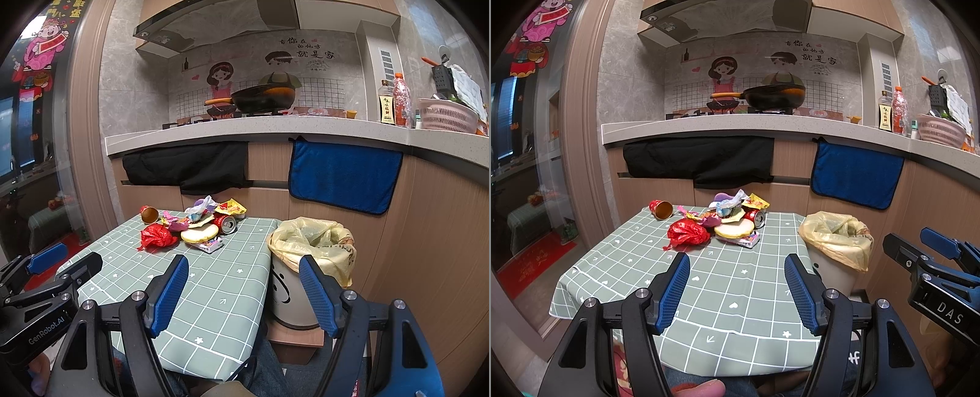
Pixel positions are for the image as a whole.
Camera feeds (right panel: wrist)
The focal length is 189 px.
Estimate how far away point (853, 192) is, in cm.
58.1
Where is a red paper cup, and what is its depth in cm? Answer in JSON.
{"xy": [661, 208], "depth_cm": 61.8}
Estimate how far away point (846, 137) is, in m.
0.51
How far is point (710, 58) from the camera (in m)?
0.97
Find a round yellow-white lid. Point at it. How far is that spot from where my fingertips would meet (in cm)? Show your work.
Where the fingertips would meet: at (735, 254), depth ≈ 13.1 cm
Round yellow-white lid: at (734, 228), depth ≈ 49.2 cm
Ahead = object depth − fingertip depth = 49.2 − 13.1 = 36.1 cm
Right of the fingertips ≈ -0.5 cm
Down from the fingertips ≈ 2.4 cm
Total distance = √(ahead² + right² + down²) = √(36.1² + (-0.5)² + 2.4²) = 36.2 cm
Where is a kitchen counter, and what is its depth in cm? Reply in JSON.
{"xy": [735, 123], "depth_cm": 57.7}
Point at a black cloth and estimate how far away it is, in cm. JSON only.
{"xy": [702, 160], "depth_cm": 65.1}
